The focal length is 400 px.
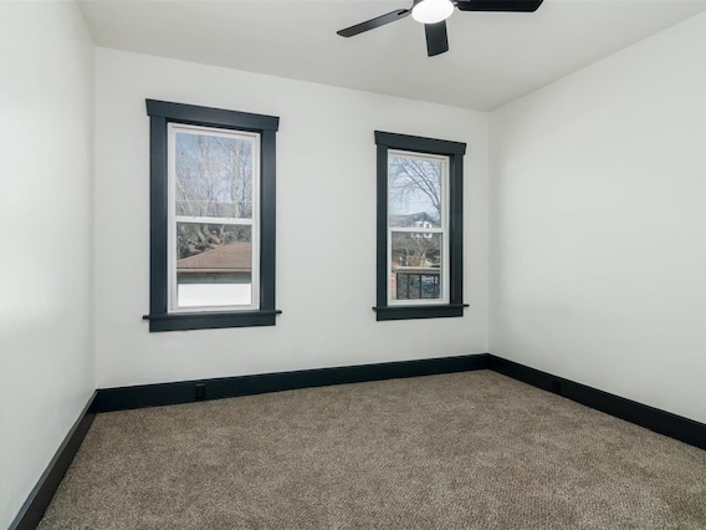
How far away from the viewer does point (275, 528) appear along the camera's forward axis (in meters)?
1.68

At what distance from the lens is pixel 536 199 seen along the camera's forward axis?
380 centimetres

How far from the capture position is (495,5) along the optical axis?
2.19 metres

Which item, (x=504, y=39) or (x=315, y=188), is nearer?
(x=504, y=39)

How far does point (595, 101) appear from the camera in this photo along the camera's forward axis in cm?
325

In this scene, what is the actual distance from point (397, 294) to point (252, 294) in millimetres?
1450

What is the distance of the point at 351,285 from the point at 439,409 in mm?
1299

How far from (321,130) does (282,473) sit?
2.75 meters

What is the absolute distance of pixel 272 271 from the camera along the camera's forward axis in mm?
3403

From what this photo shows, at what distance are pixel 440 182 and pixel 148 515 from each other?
371cm

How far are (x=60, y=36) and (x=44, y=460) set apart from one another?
209cm

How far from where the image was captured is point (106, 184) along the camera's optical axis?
116 inches

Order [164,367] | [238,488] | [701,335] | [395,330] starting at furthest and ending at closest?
[395,330]
[164,367]
[701,335]
[238,488]

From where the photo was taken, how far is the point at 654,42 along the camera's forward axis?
9.35 ft

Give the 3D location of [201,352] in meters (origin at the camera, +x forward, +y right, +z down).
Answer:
(3.20, -1.22, 0.71)

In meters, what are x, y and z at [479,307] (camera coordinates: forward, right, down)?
(4.34, 1.33, 0.45)

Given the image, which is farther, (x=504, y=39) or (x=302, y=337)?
(x=302, y=337)

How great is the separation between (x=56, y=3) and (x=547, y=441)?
368 cm

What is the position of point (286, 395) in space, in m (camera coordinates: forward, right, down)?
(3.35, -0.56, 1.08)

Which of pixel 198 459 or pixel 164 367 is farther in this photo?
pixel 164 367

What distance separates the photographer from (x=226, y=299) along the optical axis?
339cm

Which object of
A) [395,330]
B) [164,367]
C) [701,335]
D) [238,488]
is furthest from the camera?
[395,330]

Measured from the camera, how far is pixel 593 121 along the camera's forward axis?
327 cm
